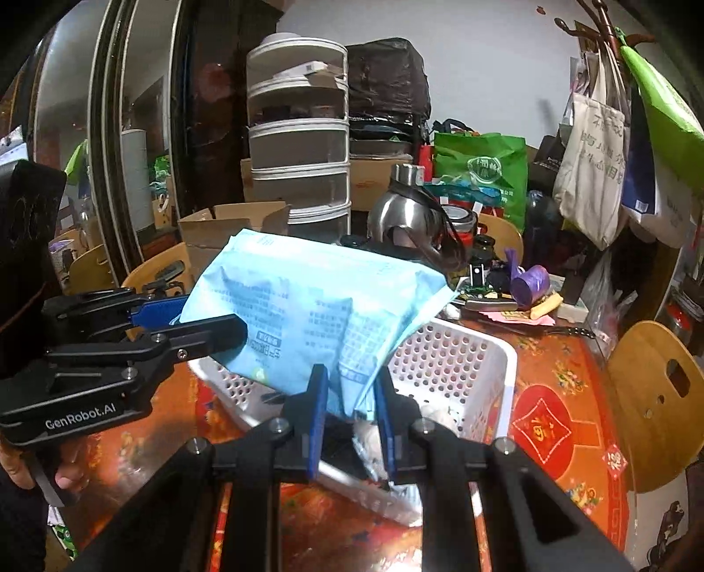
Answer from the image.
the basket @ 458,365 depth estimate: 30.9 cm
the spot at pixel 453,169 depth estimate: 89.4 cm
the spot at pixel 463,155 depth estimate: 85.7 cm
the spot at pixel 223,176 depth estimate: 101.2 cm
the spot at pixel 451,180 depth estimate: 89.2 cm
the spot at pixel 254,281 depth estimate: 13.6 cm
